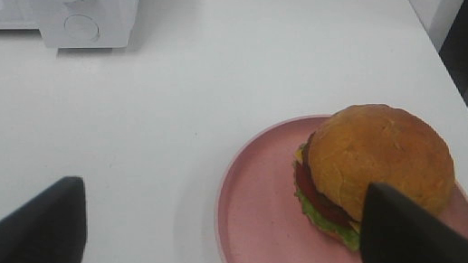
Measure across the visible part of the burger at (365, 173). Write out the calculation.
True span ≈ 11.6 cm
Edge pixels: (300, 202), (443, 139)
Span in pixels = √((443 − 300)² + (202 − 139)²) = 156 px
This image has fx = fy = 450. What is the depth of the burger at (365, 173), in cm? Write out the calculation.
Depth = focal length × true span ÷ span in pixels = 450 × 11.6 ÷ 156 = 33.5 cm
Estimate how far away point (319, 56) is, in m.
0.535
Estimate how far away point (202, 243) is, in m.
0.369
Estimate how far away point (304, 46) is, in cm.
54.7
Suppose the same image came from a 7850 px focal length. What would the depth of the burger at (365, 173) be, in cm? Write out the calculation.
Depth = focal length × true span ÷ span in pixels = 7850 × 11.6 ÷ 156 = 583.7 cm
